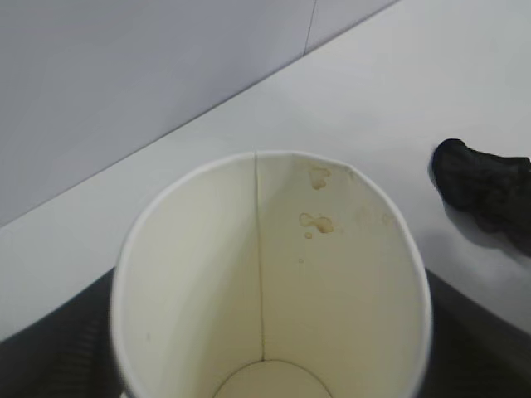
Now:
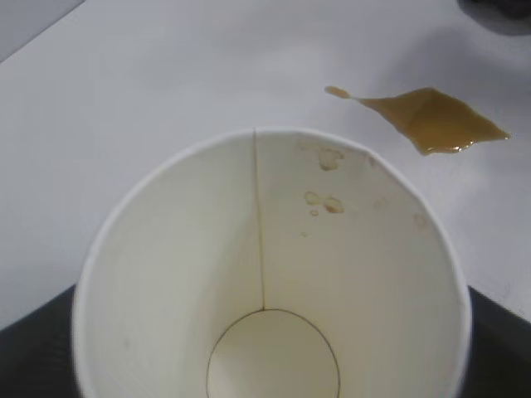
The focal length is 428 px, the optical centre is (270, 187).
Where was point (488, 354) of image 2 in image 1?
on the gripper
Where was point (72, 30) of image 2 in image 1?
[133, 173]
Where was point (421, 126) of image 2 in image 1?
hidden
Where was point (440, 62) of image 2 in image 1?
[425, 261]
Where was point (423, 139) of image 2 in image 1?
hidden
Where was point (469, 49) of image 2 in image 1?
[448, 254]
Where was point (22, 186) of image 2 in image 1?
hidden
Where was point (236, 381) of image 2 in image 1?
out of view
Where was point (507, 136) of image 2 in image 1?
hidden
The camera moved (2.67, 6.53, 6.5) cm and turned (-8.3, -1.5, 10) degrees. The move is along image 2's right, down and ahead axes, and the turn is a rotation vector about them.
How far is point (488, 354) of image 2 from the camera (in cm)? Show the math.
Match in image 1: it moves with the camera, so can't triangulate
Depth by eye ≈ 7.9 cm
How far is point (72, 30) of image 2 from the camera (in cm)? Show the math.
Match in image 1: (133, 173)
Lens distortion: small
Without the rotation = (133, 173) rotated by (8.3, 1.5, -10) degrees = (138, 134)
Shift in y = 134 − 30 = 104 px
Pixels from centre = 134 − 187 = -53 px
Depth = (focal length × move down − pixels from centre × move ahead) ÷ shift = (428 × 6.53 − (-53) × 6.5) ÷ 104 = (2794.84 − (-344.5)) ÷ 104 = 3139.34 ÷ 104 = 30.2 cm
